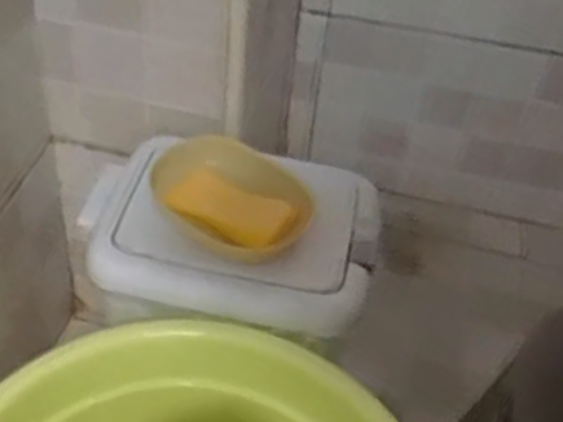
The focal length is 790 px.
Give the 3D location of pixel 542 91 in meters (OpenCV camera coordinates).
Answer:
(0.356, -0.163, 1.103)

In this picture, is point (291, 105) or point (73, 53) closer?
point (73, 53)

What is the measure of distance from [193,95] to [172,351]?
0.255 m

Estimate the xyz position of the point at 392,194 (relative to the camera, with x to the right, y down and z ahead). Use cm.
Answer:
(17.2, -2.5, 123.7)

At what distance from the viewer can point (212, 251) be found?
26.10 inches

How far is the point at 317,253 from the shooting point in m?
0.672

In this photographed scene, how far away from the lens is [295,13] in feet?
3.603

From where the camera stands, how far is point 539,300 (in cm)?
113.5

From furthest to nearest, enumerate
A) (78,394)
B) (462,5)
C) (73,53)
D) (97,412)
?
(462,5) → (73,53) → (97,412) → (78,394)

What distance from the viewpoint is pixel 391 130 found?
3.868 feet

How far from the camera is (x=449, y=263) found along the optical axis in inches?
45.53

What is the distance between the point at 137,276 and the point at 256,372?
128 mm

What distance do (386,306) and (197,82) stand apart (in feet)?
1.512

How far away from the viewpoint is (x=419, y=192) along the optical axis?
1237mm

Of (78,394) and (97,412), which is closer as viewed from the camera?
(78,394)

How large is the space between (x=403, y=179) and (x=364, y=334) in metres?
0.296

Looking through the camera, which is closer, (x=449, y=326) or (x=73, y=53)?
(x=73, y=53)

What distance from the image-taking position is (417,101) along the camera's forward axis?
1140 mm

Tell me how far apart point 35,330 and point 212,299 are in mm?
318

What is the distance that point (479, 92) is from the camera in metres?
1.120

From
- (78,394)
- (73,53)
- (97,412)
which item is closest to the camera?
(78,394)

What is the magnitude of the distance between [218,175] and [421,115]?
1.740 feet

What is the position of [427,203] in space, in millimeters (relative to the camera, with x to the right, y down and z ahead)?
(226, -11, 1242)
